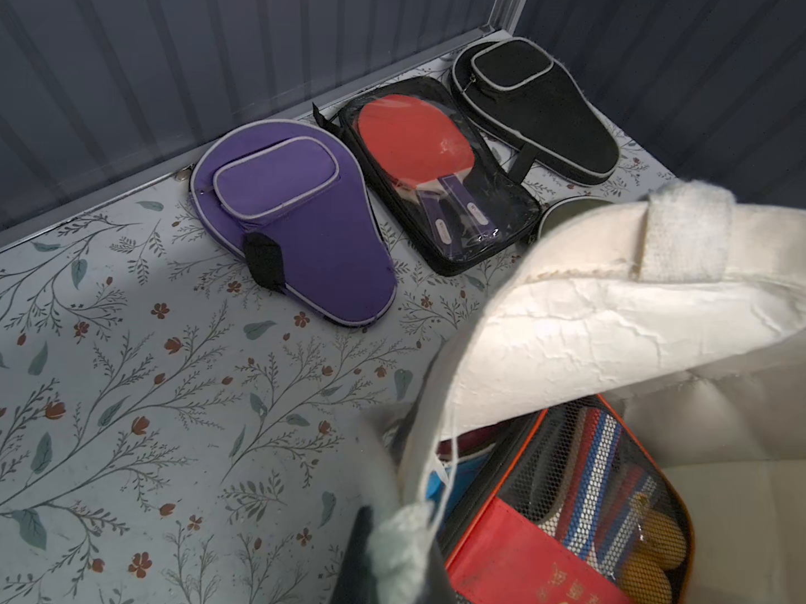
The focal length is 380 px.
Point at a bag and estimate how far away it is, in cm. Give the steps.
Position in the image: (278, 188)
Opposite edges: (226, 134), (388, 308)
Size in the image = sqrt((388 - 226)^2 + (308 - 134)^2) = 238 px
True size ≈ 28.0 cm
Depth = focal length * true size / size in the image = 380 * 28.0 / 238 = 44.7 cm
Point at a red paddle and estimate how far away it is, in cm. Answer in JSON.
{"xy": [415, 142], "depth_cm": 48.9}
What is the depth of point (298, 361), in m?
0.387
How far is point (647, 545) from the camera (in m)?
0.253
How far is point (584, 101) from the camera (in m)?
0.575
